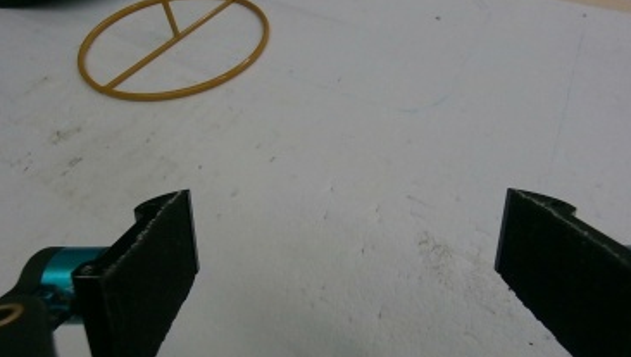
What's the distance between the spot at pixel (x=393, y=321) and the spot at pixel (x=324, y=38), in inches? 9.1
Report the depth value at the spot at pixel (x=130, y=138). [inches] 9.6
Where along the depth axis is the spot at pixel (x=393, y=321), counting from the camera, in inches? 6.5
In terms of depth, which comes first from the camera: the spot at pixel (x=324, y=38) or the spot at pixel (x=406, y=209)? spot at pixel (x=406, y=209)
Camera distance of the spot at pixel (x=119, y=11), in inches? 13.6
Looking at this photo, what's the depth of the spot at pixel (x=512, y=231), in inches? 3.7
